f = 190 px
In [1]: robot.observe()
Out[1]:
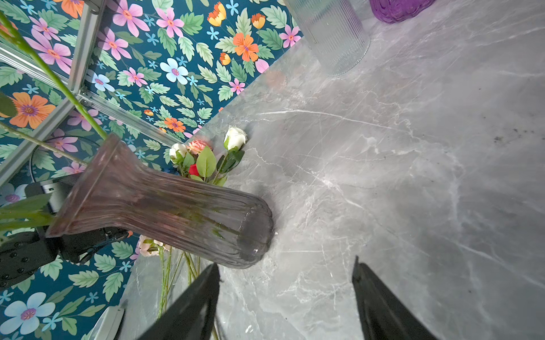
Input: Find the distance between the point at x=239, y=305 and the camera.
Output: about 0.269 metres
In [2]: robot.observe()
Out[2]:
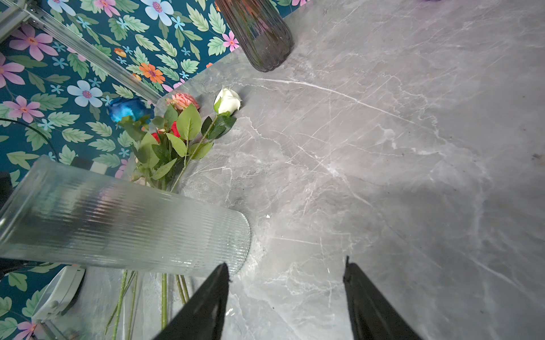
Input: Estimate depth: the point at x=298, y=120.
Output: about 0.303 metres
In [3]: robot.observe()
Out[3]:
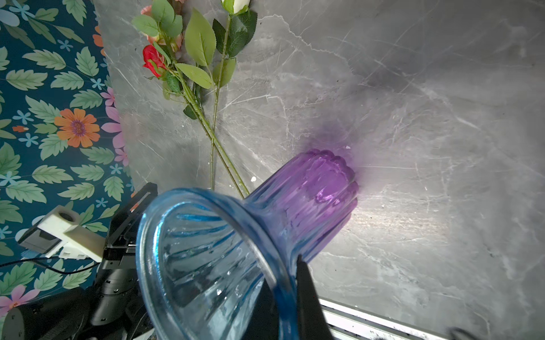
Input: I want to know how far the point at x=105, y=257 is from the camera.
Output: about 0.262 metres
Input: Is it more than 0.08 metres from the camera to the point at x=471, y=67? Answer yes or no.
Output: yes
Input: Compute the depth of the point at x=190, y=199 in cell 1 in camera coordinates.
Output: about 0.225 metres
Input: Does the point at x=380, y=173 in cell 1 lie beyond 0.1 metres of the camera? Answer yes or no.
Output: yes
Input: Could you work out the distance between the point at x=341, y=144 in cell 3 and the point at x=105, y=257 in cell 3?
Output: about 0.356 metres
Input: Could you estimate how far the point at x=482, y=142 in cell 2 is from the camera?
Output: about 0.168 metres
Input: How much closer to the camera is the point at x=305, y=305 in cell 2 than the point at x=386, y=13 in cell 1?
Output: 0.110 metres
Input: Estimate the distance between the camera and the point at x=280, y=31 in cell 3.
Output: about 0.281 metres
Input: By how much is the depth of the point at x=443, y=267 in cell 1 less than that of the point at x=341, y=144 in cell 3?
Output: 0.114 metres
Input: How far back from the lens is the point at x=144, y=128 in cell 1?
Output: about 0.845 metres
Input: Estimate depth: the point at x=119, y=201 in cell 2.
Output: about 0.161 metres
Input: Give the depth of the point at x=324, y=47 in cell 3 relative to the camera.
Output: about 0.254 metres
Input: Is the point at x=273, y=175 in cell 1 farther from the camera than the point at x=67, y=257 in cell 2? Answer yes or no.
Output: yes
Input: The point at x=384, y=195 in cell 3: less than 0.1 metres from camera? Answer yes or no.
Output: no
